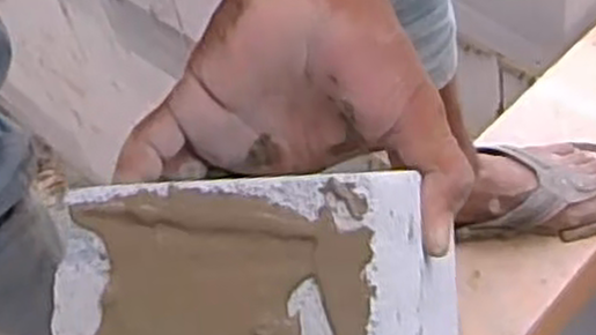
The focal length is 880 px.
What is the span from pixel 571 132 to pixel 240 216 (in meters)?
0.697

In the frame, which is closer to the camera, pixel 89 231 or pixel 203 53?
pixel 89 231

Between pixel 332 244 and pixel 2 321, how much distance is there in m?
0.350

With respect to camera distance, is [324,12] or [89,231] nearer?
[89,231]

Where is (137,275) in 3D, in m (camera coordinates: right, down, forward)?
(-0.045, 0.031, 0.272)

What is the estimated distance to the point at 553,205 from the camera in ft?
2.593

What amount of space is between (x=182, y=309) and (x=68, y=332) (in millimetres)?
36

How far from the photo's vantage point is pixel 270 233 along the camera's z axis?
0.856ft

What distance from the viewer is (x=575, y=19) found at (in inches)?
38.78

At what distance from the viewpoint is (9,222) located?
1.740 ft

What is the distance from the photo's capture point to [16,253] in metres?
0.546

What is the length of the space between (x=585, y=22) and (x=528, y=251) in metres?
0.346

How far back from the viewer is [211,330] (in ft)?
0.861

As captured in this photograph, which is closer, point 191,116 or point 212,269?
point 212,269

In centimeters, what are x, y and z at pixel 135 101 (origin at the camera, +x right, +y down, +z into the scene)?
(-42.5, -18.4, 247.7)

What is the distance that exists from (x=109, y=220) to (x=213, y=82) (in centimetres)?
8.7

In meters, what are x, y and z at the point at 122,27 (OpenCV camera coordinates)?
(-0.389, -0.320, 2.067)

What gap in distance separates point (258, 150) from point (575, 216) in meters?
0.509

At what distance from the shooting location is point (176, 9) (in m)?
1.788

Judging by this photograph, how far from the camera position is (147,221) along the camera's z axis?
27.1 cm

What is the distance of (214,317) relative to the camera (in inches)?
10.35
